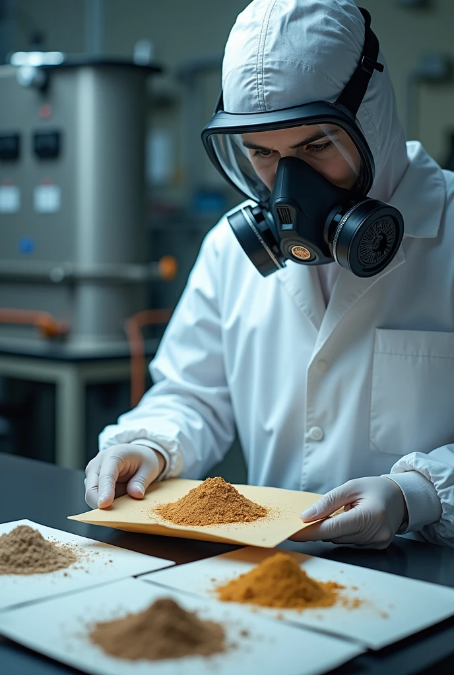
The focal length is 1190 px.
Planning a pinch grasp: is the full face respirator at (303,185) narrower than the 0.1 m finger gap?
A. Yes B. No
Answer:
B. No
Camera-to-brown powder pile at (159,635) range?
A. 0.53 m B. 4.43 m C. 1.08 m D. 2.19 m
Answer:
C. 1.08 m
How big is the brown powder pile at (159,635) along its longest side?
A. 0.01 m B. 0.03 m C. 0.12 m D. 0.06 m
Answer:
C. 0.12 m
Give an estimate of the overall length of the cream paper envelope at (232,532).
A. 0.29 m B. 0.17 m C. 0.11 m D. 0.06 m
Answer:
A. 0.29 m
